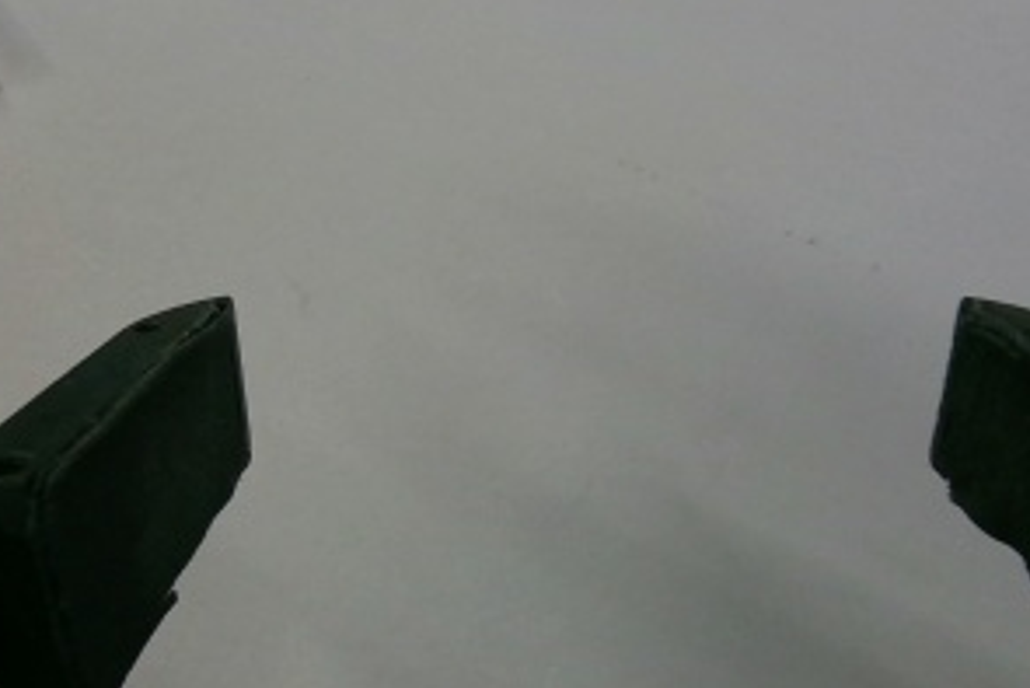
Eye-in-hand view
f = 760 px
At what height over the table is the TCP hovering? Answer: 0.039m
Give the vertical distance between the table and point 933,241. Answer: 0.000m
